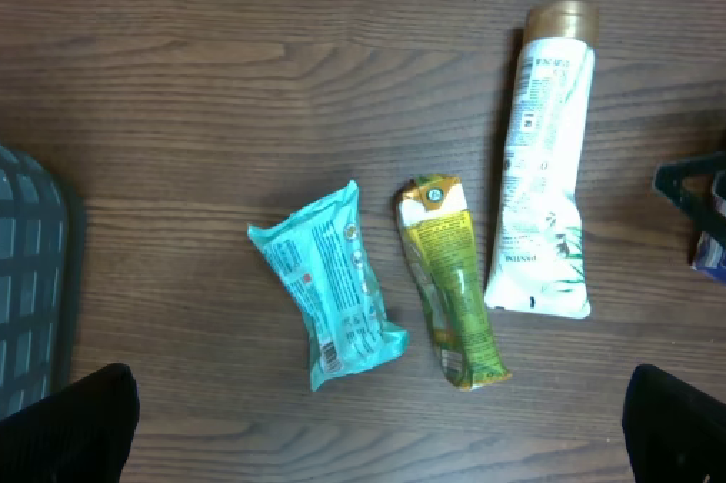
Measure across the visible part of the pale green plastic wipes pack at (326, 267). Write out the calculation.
Real span ~ 12.0 cm
Opposite edges: (302, 209), (368, 369)
Span in the image = sqrt((368 - 302)**2 + (369 - 209)**2) = 173 px
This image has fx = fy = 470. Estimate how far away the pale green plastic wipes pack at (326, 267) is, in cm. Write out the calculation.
Depth = focal length * real span / span in the image = 470 * 12.0 / 173 = 32.6 cm
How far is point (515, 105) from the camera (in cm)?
31.0
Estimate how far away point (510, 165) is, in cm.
30.6
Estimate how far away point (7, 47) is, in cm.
35.3
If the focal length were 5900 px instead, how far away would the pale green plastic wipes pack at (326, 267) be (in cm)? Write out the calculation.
Depth = focal length * real span / span in the image = 5900 * 12.0 / 173 = 409.2 cm
